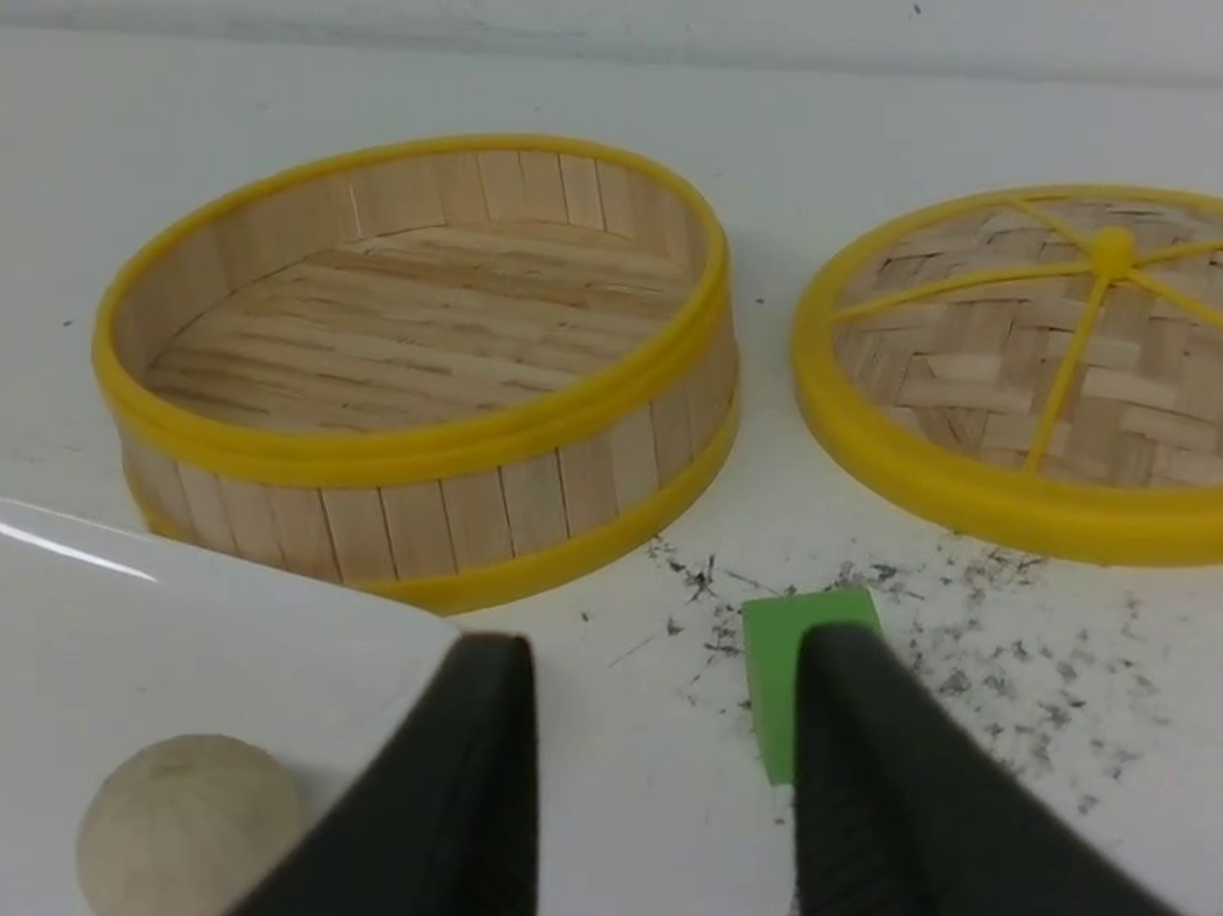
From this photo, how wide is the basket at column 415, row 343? Close to 8 inches.
